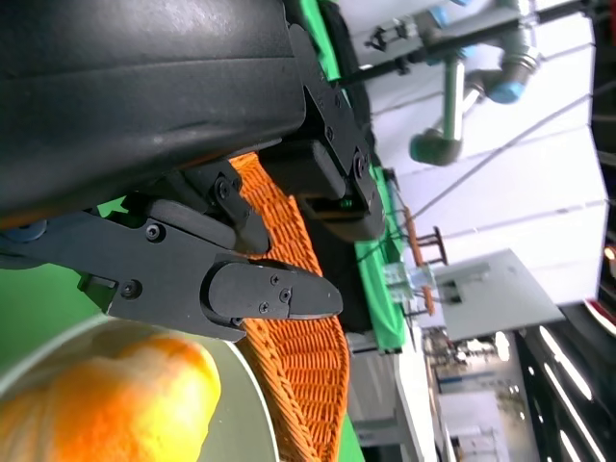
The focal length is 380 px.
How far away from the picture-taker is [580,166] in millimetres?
1748

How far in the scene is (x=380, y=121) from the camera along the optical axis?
180.0cm

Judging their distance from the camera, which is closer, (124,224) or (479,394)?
(124,224)

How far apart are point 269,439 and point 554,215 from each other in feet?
6.523

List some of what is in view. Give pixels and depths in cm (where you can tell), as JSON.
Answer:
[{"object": "basket wall", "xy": [299, 356], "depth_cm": 45.0}, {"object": "oblong bread", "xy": [115, 403]}]

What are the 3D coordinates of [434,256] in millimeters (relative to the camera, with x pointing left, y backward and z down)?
(-385, -1209, 79)

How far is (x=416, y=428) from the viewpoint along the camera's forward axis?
1082mm

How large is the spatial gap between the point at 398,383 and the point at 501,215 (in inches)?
46.38

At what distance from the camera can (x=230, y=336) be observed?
0.348 ft

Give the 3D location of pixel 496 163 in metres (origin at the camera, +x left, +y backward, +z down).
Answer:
(-0.878, -1.816, -0.330)

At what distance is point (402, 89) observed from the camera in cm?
172.7

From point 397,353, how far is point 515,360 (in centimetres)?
469.6

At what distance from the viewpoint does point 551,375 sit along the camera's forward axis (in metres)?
4.592

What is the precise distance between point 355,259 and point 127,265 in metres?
0.855

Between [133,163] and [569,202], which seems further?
[569,202]

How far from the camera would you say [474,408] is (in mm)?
5063

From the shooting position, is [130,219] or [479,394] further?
[479,394]

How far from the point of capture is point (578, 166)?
5.738 ft
